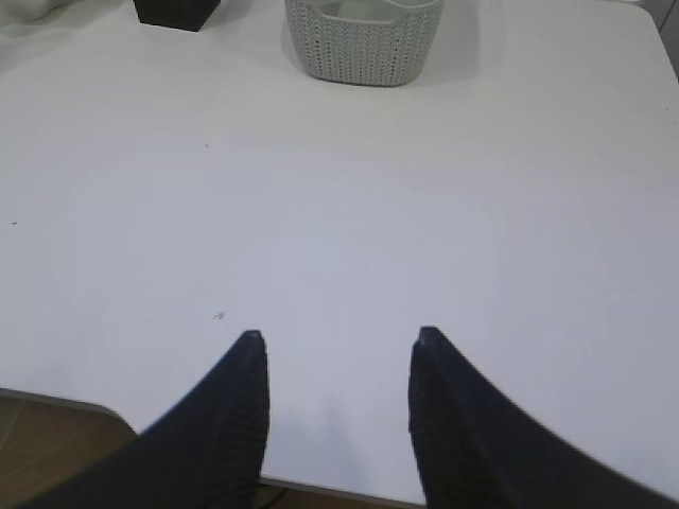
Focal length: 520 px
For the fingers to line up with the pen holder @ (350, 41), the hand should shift 2 centimeters right.
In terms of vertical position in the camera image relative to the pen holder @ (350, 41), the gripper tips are further down.
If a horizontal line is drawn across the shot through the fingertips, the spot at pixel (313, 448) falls below it.
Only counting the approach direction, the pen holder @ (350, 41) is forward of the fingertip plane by 41 centimeters.
